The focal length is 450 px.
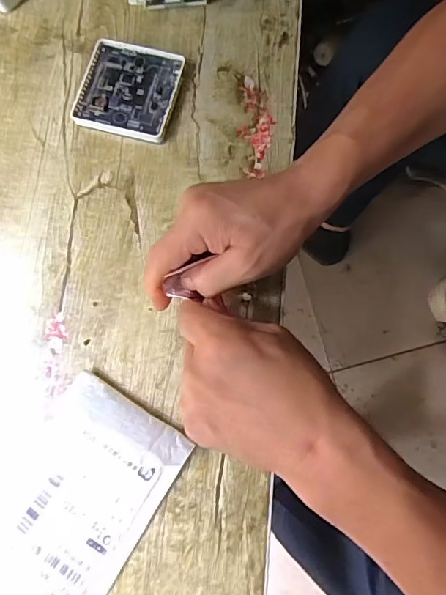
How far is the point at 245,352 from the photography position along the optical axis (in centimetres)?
26.5

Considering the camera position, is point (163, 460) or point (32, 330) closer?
point (163, 460)

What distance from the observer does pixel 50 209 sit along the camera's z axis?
16.20 inches

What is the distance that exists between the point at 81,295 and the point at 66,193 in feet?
0.31

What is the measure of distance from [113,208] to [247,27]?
22.4 centimetres

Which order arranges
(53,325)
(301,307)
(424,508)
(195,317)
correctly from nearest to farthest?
(424,508)
(195,317)
(53,325)
(301,307)

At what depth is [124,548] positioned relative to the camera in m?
0.37

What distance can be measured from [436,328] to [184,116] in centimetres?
65.1

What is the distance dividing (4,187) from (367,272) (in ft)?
2.15

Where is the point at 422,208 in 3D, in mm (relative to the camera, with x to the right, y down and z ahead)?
(392, -177, 836)

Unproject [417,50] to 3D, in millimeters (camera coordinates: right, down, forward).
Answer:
(142, -180, 300)

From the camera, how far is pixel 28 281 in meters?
0.40

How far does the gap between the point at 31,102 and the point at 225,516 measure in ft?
1.33

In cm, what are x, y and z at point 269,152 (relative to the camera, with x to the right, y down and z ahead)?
(4.4, -13.6, 40.1)

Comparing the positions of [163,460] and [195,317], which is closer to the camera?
[195,317]

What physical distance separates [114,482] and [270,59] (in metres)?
0.40

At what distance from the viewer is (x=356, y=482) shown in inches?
9.89

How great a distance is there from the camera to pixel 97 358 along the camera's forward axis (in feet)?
1.28

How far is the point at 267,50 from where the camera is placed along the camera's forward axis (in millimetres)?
416

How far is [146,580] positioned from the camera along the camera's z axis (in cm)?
36.8

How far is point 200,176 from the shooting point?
40.4 cm

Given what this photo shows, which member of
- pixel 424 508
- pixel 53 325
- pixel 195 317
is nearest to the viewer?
pixel 424 508

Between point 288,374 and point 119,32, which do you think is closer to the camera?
point 288,374
